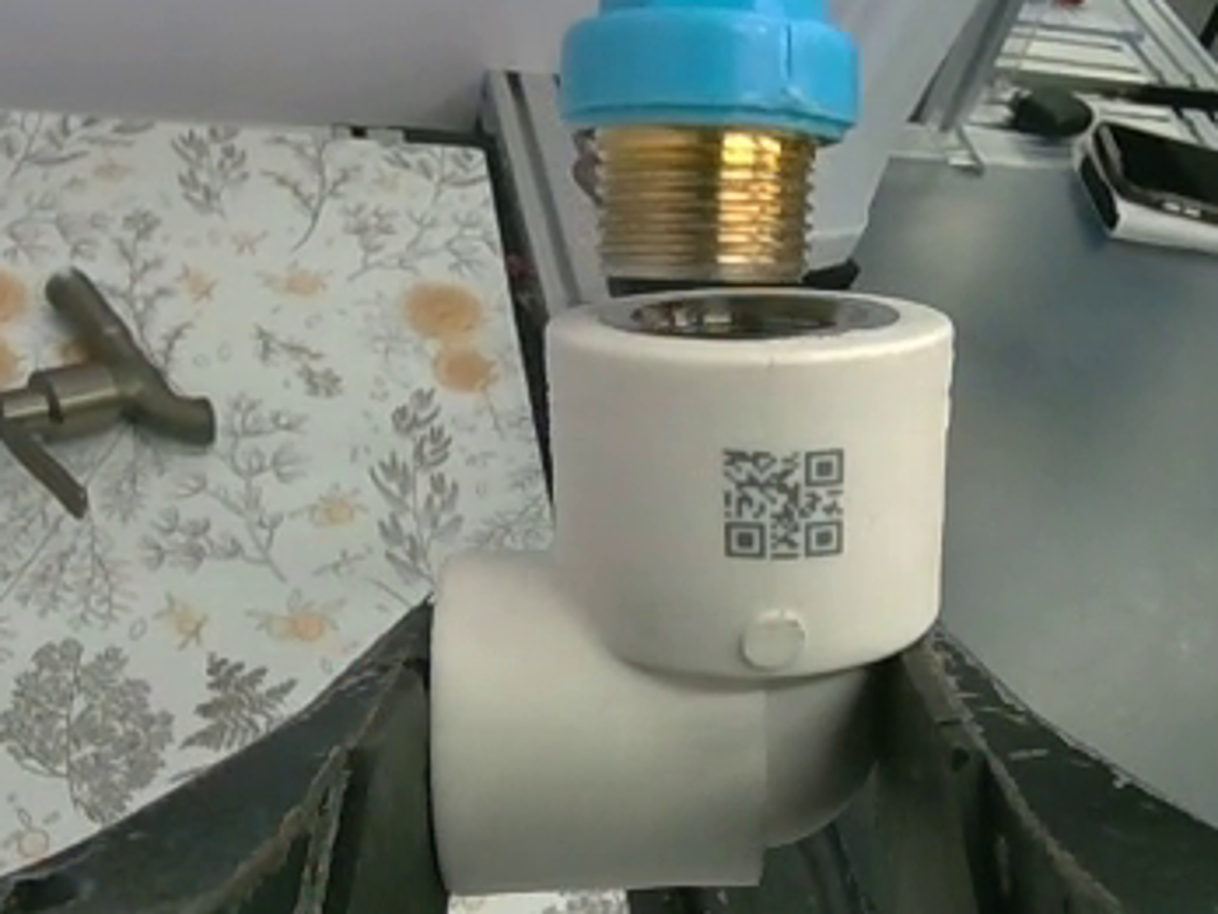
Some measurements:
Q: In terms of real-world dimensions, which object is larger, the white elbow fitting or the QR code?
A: white elbow fitting
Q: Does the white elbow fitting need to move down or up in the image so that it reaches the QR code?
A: up
